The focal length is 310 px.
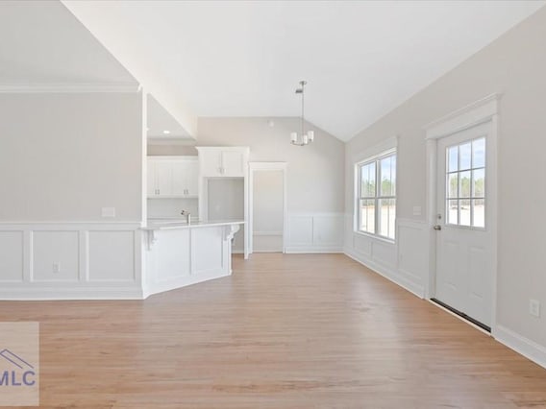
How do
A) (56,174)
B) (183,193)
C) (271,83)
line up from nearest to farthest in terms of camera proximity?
(56,174), (271,83), (183,193)

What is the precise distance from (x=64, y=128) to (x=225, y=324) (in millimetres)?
3111

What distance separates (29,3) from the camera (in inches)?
89.8

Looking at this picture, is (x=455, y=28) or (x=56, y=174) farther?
(x=56, y=174)

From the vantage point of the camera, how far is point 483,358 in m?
2.52

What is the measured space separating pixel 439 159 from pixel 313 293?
2295 mm

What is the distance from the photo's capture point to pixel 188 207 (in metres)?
7.36

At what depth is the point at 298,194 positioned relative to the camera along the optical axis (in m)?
7.58

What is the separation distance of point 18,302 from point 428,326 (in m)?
4.65

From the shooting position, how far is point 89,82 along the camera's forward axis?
3.71 metres

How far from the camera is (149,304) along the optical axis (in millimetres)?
3690

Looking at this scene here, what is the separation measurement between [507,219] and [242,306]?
8.93 ft

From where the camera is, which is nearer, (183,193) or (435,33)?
(435,33)

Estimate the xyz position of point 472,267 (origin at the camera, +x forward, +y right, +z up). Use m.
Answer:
(3.29, 2.03, -0.64)

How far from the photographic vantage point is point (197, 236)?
475 cm

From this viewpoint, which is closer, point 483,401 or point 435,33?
point 483,401

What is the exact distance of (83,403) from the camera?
6.14ft

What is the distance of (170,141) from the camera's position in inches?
287

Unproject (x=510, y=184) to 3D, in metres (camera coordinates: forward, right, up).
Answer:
(2.70, 1.97, 0.16)

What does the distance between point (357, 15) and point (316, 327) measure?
9.91ft

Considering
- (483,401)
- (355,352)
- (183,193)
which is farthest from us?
(183,193)

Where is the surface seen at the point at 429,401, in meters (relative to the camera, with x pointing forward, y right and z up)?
(1.98, 0.96, -1.22)

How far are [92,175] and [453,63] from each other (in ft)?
14.1
